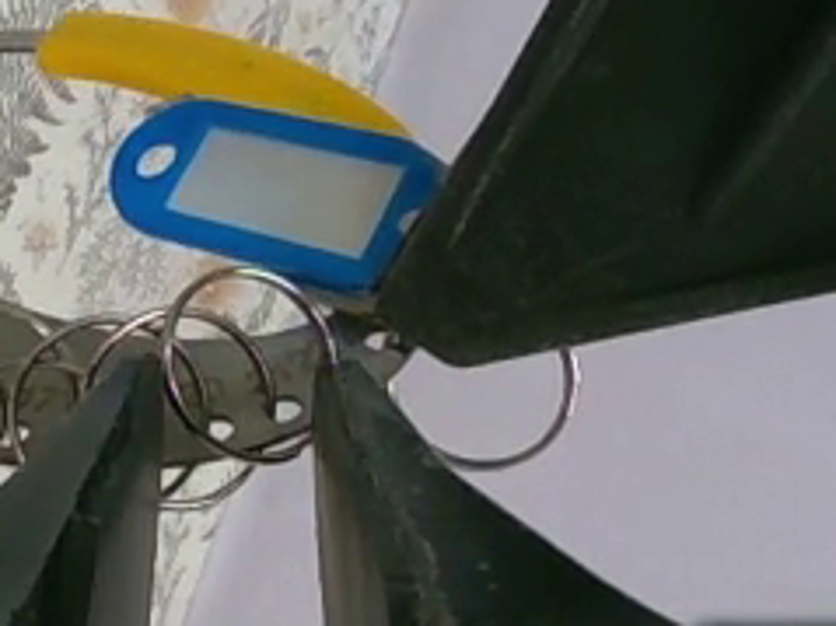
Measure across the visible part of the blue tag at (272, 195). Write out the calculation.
Real span: about 1.9 cm
Opposite edges: (258, 265), (289, 114)
Apparent span = sqrt((289 - 258)^2 + (265 - 114)^2) = 154 px
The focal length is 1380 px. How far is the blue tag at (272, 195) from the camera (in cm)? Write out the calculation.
Depth = focal length * real span / apparent span = 1380 * 1.9 / 154 = 17.0 cm
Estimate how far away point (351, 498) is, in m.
0.106
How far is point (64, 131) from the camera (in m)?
0.610
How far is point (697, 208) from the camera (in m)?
0.139
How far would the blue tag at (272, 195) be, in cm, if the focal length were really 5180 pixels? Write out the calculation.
Depth = focal length * real span / apparent span = 5180 * 1.9 / 154 = 63.9 cm
